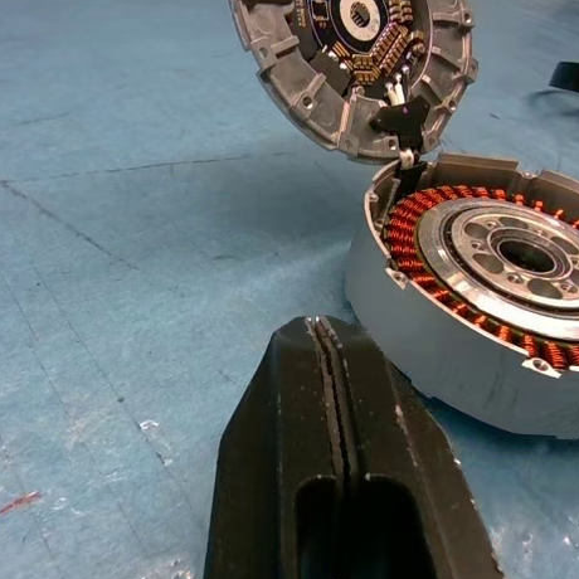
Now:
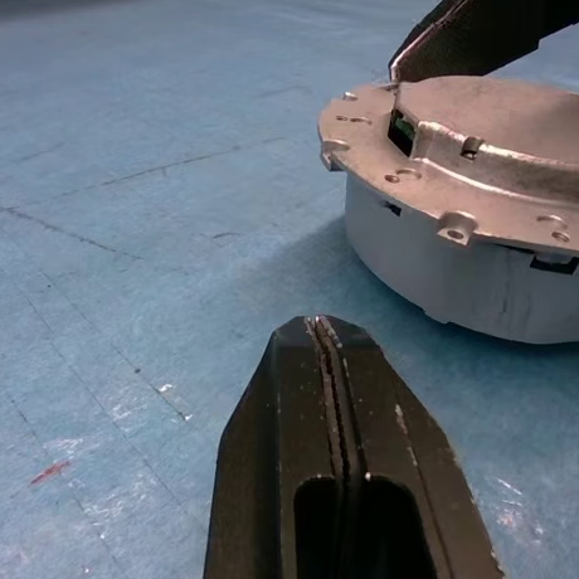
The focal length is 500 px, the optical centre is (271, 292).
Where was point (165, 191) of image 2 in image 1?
[169, 193]
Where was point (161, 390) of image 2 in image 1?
[143, 426]
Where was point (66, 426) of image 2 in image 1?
[41, 451]
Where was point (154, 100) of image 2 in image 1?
[169, 80]
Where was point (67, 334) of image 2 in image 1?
[52, 344]
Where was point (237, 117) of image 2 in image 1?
[252, 119]
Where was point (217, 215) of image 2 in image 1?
[219, 232]
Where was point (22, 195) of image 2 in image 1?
[18, 169]
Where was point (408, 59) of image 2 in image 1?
moved
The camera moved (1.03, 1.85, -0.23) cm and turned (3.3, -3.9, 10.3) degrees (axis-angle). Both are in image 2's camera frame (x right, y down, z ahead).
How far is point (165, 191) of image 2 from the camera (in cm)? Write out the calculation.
Match in image 1: (169, 193)
Lens distortion: small
Corrected for the turn = (169, 193) rotated by (-3.3, 3.9, -10.3) degrees = (191, 240)
Shift in y = 240 − 191 = 49 px
Pixels from centre = 240 − 292 = -52 px
Depth = (focal length × move down − pixels from centre × move ahead) / shift = (500 × 1.85 − (-52) × (-0.23)) / 49 = (925 − 11.96) / 49 = 913.04 / 49 = 18.6 cm
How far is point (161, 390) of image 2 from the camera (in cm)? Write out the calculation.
Match in image 1: (143, 426)
Lens distortion: small
Corrected for the turn = (143, 426) rotated by (-3.3, 3.9, -10.3) degrees = (205, 473)
Shift in y = 473 − 390 = 83 px
Pixels from centre = 473 − 292 = 181 px
Depth = (focal length × move down − pixels from centre × move ahead) / shift = (500 × 1.85 − 181 × (-0.23)) / 83 = (925 − (-41.63)) / 83 = 966.63 / 83 = 11.6 cm
